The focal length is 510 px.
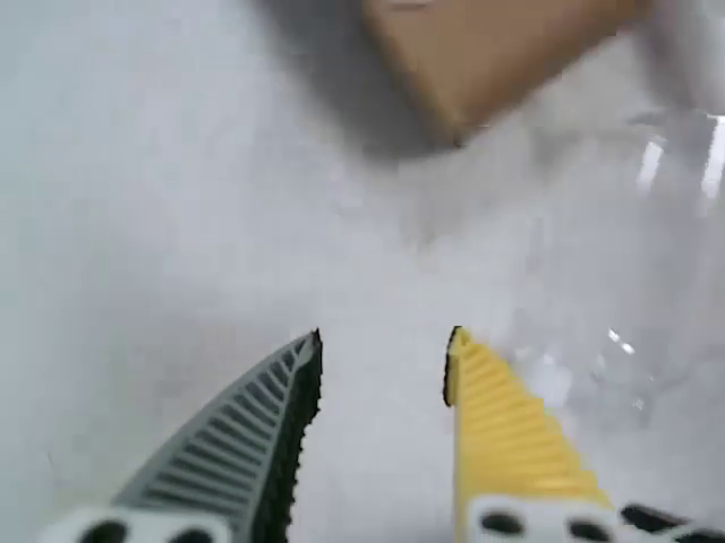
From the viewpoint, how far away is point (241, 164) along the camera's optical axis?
21.9 centimetres

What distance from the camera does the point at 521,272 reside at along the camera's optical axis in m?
0.202

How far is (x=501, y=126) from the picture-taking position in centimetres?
19.7

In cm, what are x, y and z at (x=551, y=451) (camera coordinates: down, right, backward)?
(3.2, 3.3, -9.1)

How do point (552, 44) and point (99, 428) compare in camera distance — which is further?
point (99, 428)

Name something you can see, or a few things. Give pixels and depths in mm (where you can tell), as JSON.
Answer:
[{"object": "cardboard box", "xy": [499, 46], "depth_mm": 191}, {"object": "clear bottle", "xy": [646, 284]}]

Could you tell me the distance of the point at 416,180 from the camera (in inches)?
8.09

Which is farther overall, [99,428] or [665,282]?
[99,428]

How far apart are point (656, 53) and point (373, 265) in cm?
12.9

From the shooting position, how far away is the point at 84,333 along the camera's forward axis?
245 mm

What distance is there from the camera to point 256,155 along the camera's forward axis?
0.217 metres

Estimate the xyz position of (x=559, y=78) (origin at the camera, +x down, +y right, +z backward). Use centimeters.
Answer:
(-7.2, 7.3, -19.0)

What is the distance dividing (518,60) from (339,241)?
9.7cm

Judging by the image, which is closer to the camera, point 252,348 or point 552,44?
point 552,44

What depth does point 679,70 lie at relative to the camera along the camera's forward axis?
0.596ft

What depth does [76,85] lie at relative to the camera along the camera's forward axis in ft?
0.757

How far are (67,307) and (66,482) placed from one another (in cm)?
9.1

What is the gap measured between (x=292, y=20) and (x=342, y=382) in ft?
0.500
